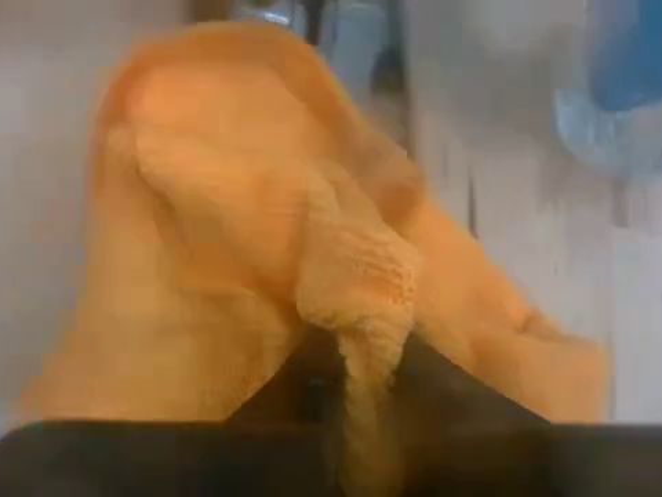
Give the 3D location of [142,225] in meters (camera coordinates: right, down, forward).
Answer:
(-0.051, -0.006, 0.118)

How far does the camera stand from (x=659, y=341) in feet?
0.63

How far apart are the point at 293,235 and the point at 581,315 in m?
0.13

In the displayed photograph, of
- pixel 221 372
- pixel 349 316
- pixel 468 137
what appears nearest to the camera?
pixel 349 316

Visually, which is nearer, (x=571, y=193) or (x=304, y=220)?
(x=304, y=220)

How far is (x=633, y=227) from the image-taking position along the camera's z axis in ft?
0.65

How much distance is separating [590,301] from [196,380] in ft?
0.51

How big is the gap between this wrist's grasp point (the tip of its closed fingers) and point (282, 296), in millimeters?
20

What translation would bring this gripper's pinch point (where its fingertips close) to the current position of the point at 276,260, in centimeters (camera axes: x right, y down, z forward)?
(-1.9, -1.6, 0.4)

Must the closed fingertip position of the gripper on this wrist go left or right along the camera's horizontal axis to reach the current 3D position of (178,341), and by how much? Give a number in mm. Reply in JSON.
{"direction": "left", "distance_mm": 45}

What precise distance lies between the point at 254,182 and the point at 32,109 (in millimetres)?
65

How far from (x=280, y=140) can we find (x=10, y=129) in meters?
0.07

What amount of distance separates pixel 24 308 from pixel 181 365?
0.04 m

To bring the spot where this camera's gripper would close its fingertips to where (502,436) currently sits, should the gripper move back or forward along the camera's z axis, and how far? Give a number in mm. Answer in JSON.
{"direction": "back", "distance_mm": 66}

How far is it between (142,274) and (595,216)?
0.18 metres

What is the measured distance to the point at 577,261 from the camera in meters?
0.18

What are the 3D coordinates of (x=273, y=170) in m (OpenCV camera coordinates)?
(-0.016, -0.021, 0.123)

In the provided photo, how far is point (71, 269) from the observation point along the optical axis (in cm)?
11.7

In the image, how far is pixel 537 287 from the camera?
17.3cm

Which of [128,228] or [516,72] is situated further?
[516,72]

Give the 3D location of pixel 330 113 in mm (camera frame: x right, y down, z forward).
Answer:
(0, -40, 135)

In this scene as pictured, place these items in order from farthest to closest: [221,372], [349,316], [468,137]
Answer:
[468,137] > [221,372] > [349,316]

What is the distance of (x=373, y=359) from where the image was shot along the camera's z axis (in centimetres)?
8.4

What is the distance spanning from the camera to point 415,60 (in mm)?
169

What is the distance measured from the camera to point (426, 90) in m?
0.17

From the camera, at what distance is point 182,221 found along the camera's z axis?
118mm

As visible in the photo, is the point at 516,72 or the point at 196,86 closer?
the point at 196,86
